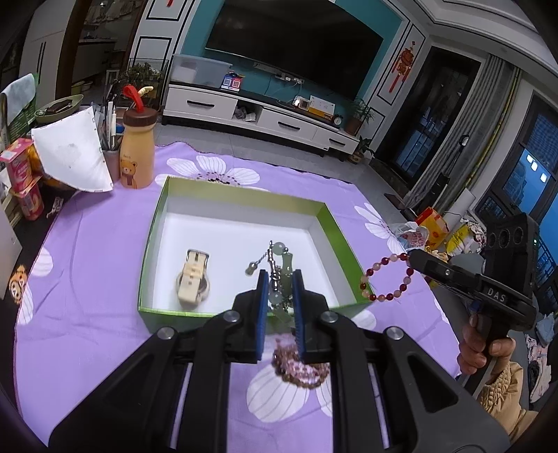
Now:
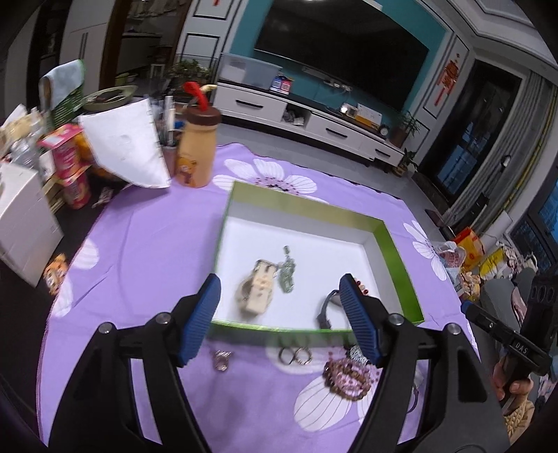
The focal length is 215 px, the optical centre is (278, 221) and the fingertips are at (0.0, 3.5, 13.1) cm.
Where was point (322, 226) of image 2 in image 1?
[262, 214]
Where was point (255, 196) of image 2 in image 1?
[191, 190]
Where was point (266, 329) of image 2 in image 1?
[195, 315]
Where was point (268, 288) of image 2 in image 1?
[198, 276]
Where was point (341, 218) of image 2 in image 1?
[282, 204]
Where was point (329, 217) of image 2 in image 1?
[269, 204]
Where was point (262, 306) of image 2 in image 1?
[193, 293]
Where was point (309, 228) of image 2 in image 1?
[250, 217]
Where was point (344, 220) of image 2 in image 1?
[285, 206]
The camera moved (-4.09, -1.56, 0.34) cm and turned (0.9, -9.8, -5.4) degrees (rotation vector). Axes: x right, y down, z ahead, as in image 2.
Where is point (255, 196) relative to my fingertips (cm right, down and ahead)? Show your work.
In image 1: (191, 190)
Lens distortion: too large to triangulate
Estimated depth ≈ 31.9 cm
Right of the camera = (x − centre x) × depth ÷ focal length = (255 − 278) × 31.9 ÷ 215 = -3.4 cm
Down from the camera = (y − centre y) × depth ÷ focal length = (196 − 221) × 31.9 ÷ 215 = -3.7 cm
Offset = (right, down, depth) − fingertips = (-3.4, -3.7, 31.9) − (0.0, 3.5, 13.1) = (-3.4, -7.2, 18.8) cm
Between the fingers? no
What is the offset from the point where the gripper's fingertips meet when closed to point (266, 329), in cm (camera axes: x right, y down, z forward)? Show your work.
In image 1: (195, 315)
Lens distortion: too large to triangulate
Estimated depth ≈ 16.7 cm
Right of the camera ≈ -1.0 cm
Down from the camera ≈ 9.3 cm
Offset = (right, down, depth) − fingertips = (-1.0, 9.3, 16.7) − (0.0, 3.5, 13.1) = (-1.0, 5.8, 3.6) cm
Between the fingers? no
